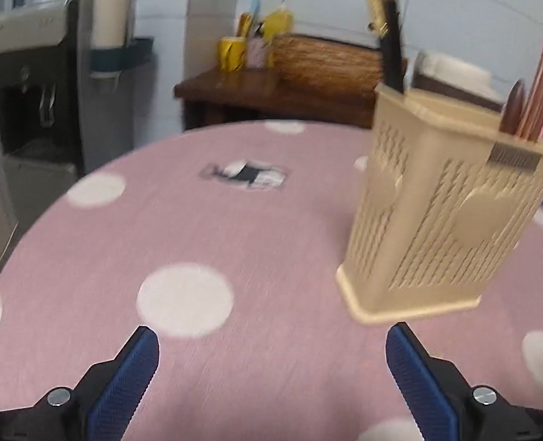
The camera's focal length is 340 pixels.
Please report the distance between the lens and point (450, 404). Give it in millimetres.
61 millimetres.
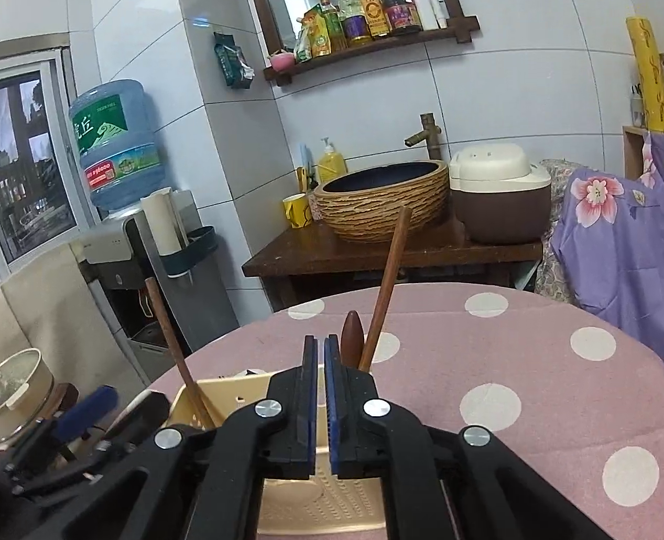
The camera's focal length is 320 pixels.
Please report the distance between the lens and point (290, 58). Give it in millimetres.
928 millimetres.
